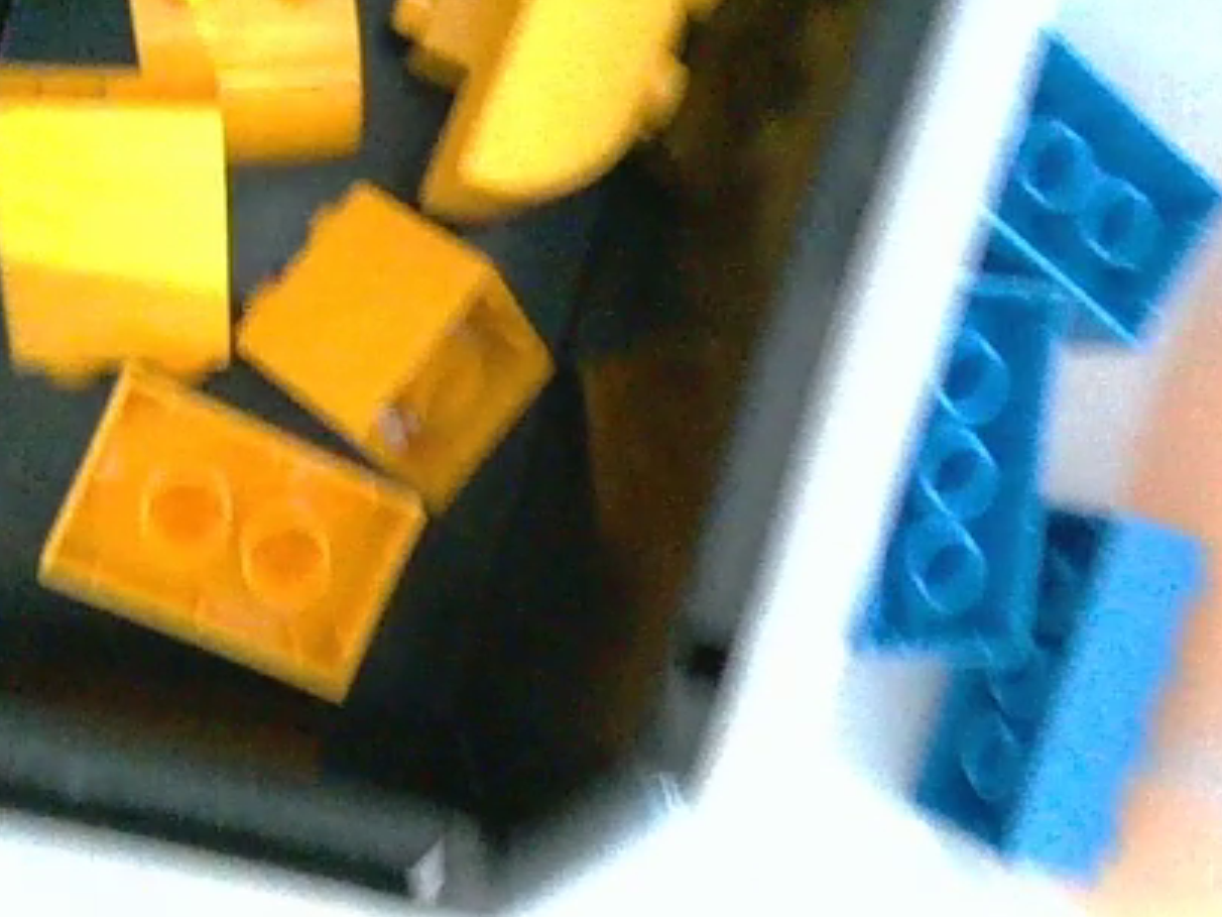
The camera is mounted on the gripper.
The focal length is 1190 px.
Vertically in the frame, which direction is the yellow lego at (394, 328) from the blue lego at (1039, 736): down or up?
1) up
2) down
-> 1) up
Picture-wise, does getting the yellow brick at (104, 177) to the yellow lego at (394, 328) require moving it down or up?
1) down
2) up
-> 1) down
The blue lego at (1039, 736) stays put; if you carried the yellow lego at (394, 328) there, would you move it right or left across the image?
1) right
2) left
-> 1) right
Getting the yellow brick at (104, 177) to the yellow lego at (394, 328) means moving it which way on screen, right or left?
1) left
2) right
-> 2) right
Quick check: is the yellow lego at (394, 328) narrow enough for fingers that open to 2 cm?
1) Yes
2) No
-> 2) No
